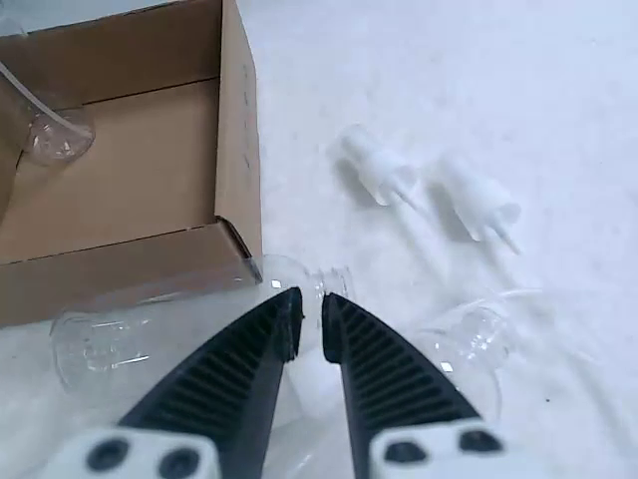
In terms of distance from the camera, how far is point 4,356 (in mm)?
209

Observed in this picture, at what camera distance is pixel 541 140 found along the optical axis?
24.4 cm

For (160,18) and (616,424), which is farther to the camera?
(160,18)

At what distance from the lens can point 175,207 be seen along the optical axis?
0.807ft

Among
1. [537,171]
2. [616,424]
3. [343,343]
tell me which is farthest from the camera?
[537,171]

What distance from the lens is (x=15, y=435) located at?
0.623 ft

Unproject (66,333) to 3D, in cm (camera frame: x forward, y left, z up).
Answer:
(21.0, 12.3, -4.4)

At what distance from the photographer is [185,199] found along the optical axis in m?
0.248

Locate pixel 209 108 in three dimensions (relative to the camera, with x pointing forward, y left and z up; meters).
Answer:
(0.284, 0.076, 0.083)

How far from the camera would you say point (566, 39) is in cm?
28.5

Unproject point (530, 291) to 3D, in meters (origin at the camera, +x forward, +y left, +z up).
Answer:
(0.200, -0.089, -0.023)

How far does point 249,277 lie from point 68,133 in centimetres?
16.1

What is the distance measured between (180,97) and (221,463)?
26.6 cm

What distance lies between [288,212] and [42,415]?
0.469ft

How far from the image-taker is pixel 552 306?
19.6 cm

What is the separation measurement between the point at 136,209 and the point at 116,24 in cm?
10.7

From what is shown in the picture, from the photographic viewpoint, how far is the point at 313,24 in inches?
12.73

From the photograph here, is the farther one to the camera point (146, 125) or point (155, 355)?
point (146, 125)

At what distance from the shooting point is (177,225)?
240 mm

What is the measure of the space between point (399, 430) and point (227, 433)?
3.1 centimetres

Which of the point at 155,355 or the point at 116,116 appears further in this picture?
the point at 116,116

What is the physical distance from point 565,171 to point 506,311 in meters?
0.086

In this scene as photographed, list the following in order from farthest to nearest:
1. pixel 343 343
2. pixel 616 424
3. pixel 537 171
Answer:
pixel 537 171, pixel 616 424, pixel 343 343
